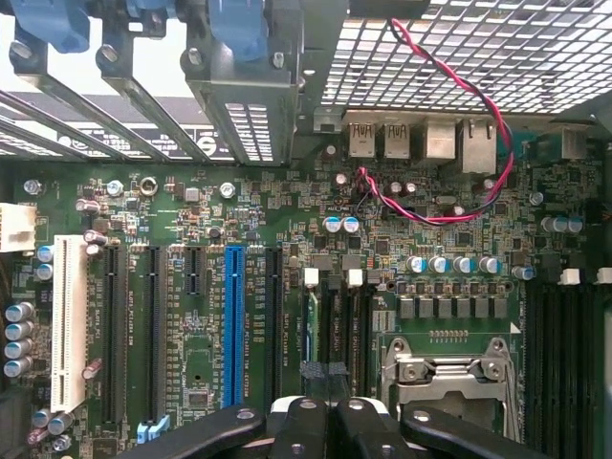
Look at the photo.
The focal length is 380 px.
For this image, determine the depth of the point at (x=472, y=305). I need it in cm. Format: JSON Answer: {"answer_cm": 20.7}
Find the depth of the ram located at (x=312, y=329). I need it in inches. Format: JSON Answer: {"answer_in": 7.7}
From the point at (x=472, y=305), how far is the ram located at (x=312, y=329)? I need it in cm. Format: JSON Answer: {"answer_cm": 9.0}
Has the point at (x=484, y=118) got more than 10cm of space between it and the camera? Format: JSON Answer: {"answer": true}
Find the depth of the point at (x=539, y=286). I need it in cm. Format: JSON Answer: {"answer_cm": 20.7}
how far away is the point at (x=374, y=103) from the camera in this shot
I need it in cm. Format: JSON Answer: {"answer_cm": 16.7}
